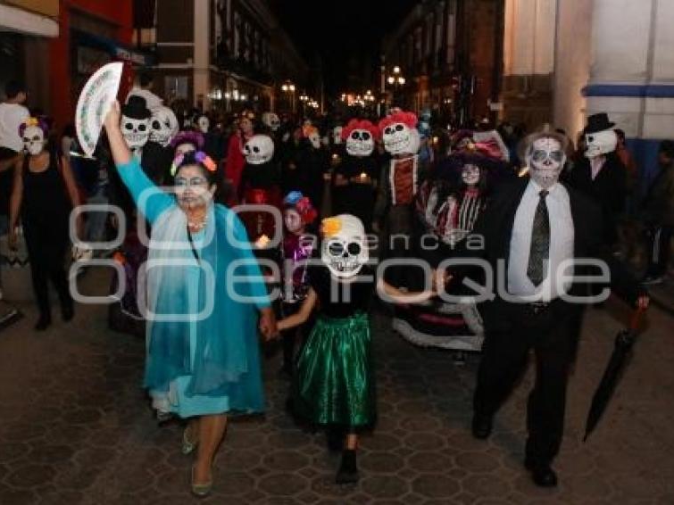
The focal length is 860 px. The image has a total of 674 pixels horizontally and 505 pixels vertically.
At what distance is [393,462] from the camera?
214 inches

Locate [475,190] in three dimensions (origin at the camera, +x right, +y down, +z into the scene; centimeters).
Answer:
(123, -55, 771)

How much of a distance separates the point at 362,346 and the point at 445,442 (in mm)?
1102

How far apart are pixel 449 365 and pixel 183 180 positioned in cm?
363

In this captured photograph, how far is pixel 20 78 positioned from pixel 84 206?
24.3 feet

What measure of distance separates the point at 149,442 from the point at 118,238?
5.17 metres

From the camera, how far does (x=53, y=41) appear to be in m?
17.9

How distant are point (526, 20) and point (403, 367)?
846 inches

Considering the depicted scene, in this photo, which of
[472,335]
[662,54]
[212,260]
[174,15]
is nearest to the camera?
[212,260]

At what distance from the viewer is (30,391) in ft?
21.6

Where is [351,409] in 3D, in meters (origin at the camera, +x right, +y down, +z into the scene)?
(0.08, 0.93, 5.10)

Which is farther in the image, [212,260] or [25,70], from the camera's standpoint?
[25,70]

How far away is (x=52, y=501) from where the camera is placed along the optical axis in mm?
4804

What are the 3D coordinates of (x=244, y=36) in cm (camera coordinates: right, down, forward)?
(-581, -1355, 5400)

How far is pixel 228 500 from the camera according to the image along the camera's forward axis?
4.87 m

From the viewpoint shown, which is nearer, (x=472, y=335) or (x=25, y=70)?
(x=472, y=335)

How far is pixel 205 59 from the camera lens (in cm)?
3980

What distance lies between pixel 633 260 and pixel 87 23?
14005 mm

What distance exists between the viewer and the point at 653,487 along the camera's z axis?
5140mm

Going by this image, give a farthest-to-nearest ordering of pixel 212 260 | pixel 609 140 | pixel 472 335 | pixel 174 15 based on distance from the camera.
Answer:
pixel 174 15, pixel 609 140, pixel 472 335, pixel 212 260

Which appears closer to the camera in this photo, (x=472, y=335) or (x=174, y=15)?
(x=472, y=335)

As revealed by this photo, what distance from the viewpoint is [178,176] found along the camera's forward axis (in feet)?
15.5

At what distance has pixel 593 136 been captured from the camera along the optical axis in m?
9.29
